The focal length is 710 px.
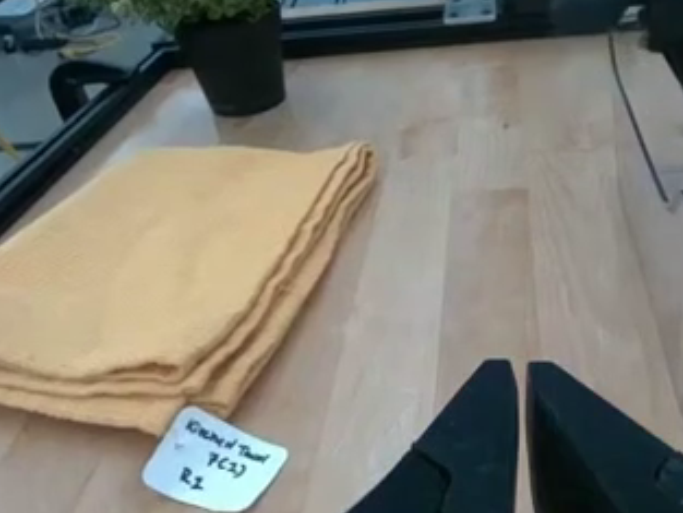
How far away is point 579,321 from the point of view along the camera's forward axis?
0.325 m

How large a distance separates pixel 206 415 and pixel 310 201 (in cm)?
15.7

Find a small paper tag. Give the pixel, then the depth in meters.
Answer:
(217, 466), 0.299 meters

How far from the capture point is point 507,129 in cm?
50.5

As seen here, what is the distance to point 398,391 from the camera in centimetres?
31.3

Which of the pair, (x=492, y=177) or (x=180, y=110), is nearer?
(x=492, y=177)

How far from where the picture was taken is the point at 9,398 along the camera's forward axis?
0.340 meters

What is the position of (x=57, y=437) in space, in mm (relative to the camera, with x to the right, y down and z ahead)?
(-123, 80, 334)

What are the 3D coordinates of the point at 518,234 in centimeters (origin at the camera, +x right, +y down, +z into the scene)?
(10.1, -1.3, 39.3)

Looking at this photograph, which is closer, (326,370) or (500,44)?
(326,370)

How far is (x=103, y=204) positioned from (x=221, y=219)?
0.086 meters

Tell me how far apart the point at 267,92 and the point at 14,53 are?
366.3 centimetres

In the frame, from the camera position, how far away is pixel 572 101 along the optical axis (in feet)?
1.719

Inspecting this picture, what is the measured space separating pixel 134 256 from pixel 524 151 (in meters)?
0.255

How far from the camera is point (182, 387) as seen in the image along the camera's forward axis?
0.312 meters

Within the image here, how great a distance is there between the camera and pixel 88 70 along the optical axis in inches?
26.24

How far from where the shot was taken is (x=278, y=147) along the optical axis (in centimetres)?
54.6
